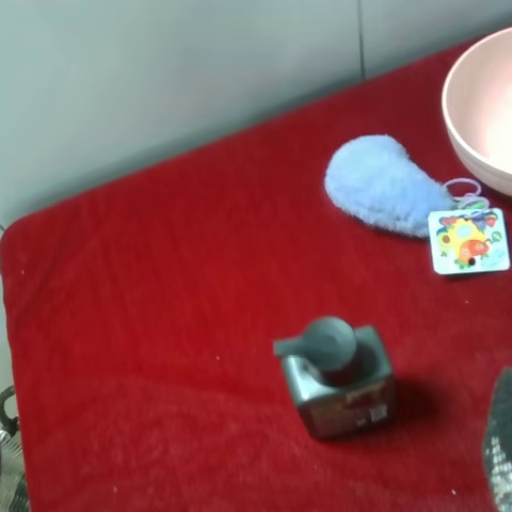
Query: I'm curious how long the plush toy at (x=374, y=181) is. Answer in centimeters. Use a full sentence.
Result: Judging from the image, the plush toy at (x=374, y=181) is about 9.6 cm long.
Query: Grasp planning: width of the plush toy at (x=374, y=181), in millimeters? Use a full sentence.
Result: The plush toy at (x=374, y=181) measures 59 mm across.
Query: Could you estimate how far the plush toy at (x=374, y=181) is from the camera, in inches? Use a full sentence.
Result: Seen from the camera, the plush toy at (x=374, y=181) lies at a depth of 19.6 in.
